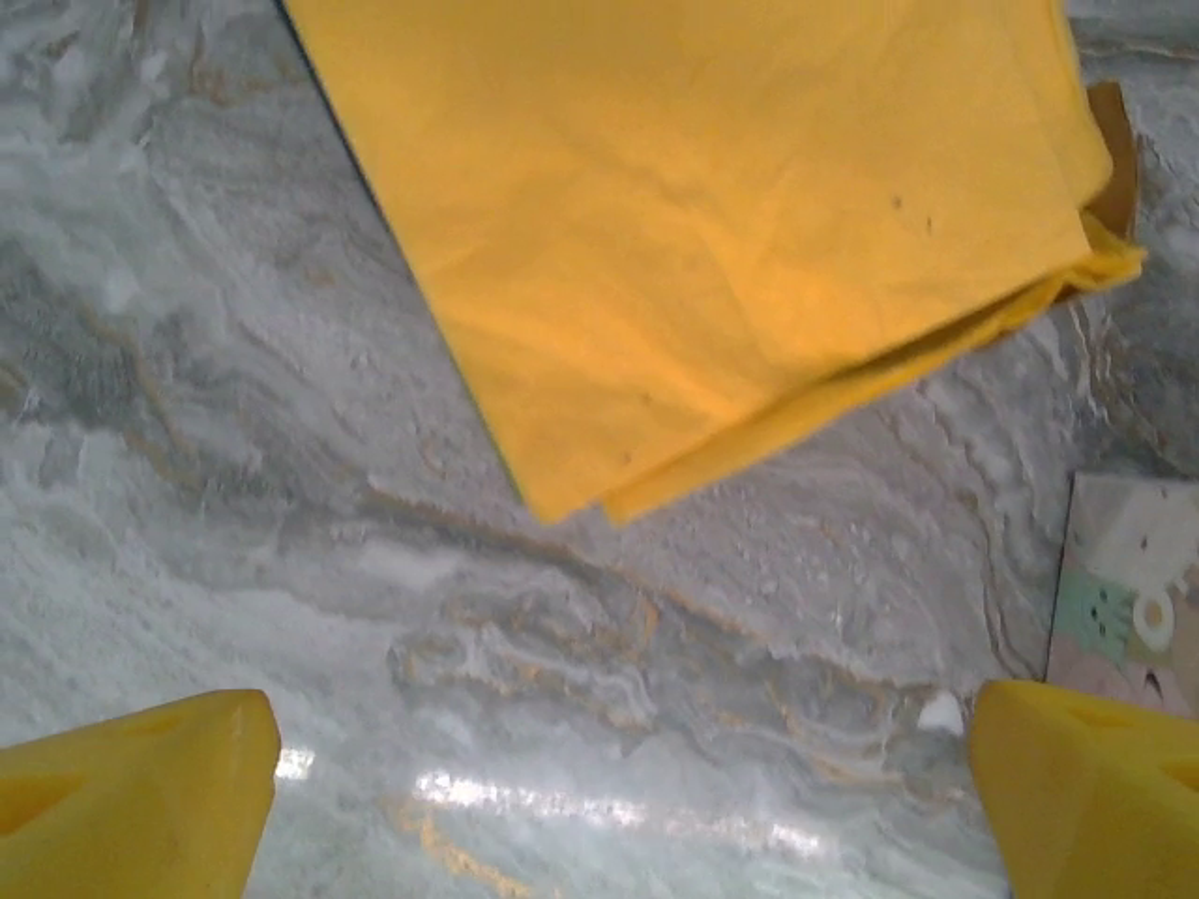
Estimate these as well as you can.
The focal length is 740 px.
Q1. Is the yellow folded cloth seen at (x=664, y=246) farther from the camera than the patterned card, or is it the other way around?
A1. The patterned card, by depth.

